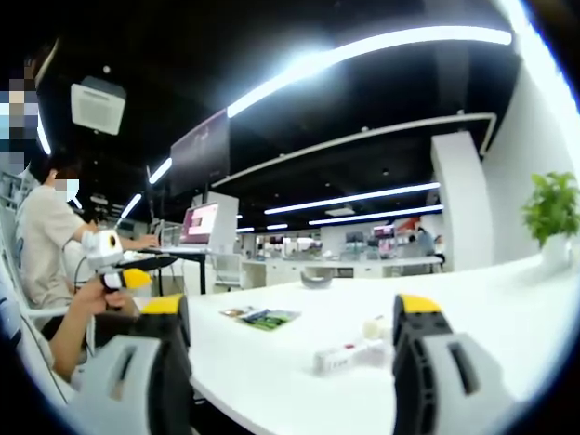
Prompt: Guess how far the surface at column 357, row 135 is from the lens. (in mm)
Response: Somewhere near 2604 millimetres.

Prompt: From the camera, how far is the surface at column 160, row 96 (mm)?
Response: I'd estimate 1805 millimetres.

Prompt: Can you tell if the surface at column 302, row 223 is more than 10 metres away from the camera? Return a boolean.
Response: false

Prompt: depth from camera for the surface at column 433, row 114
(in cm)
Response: I'd estimate 210.2 centimetres.

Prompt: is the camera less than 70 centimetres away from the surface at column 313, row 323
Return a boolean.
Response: true

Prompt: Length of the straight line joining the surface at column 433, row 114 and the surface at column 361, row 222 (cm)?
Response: About 380.5 centimetres, straight-line.

